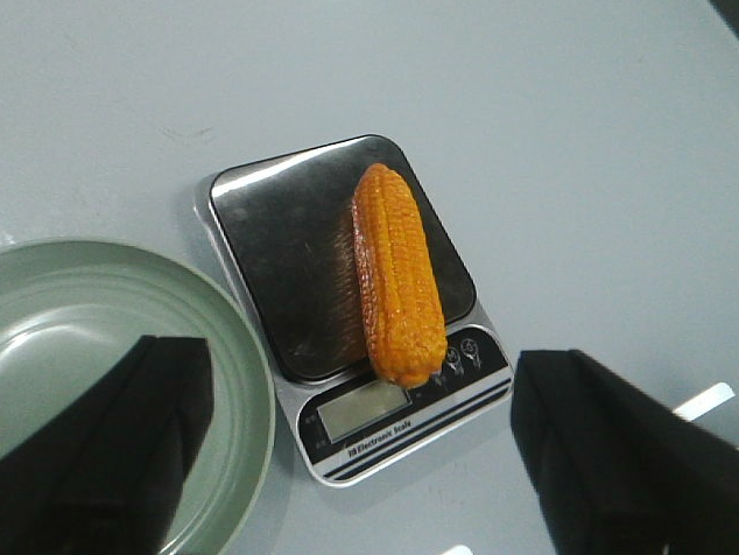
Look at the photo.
<question>Checking: how far is the spot at pixel (23, 299) from my camera right now?</question>
<answer>0.308 meters.</answer>
<question>Say which is nearer to the lens: the spot at pixel (101, 417) or the spot at pixel (225, 293).</question>
<answer>It's the spot at pixel (101, 417).</answer>
<question>distance camera the spot at pixel (13, 431)</question>
<answer>The depth is 0.289 meters.</answer>
<question>Checking: how far is the spot at pixel (635, 517) from my camera right now?</question>
<answer>Maybe 0.075 meters.</answer>
<question>please estimate depth for the spot at pixel (75, 253)</question>
<answer>Its depth is about 0.315 meters.</answer>
<question>Camera-to-spot at pixel (477, 245) range?</question>
<answer>That's 0.424 meters.</answer>
